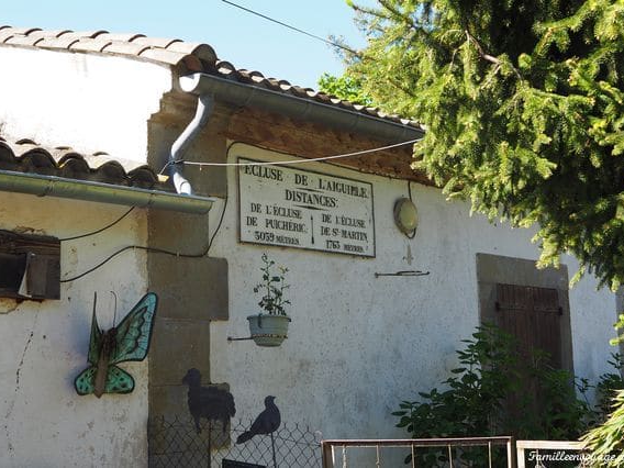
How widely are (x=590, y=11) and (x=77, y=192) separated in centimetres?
279

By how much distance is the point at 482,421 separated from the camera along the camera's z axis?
757 centimetres

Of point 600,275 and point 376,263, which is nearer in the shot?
point 600,275

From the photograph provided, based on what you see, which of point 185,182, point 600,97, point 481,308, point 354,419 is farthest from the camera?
point 481,308

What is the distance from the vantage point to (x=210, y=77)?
6.20 m

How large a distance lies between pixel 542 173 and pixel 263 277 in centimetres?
240

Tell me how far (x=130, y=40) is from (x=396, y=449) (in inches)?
141

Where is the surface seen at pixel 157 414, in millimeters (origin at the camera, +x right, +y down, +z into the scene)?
(-900, 1053, 6119)

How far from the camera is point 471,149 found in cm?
541

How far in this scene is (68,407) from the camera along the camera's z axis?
5.76m

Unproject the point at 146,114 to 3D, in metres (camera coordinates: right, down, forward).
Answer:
(-1.00, -0.72, 6.35)

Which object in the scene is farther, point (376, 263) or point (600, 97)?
point (376, 263)

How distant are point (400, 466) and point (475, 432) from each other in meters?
0.68

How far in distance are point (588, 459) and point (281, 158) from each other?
10.1 feet

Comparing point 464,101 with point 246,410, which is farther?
point 246,410

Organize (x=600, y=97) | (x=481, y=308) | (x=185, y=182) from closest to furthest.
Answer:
(x=600, y=97) → (x=185, y=182) → (x=481, y=308)

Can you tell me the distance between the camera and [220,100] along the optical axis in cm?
641

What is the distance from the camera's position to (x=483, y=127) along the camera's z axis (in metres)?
5.40

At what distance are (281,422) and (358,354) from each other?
3.20 ft

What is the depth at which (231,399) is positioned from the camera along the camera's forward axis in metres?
6.60

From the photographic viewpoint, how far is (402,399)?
798 cm

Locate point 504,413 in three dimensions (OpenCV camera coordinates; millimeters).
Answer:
(1530, 1425, 8346)

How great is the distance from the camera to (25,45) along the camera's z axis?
6.88m
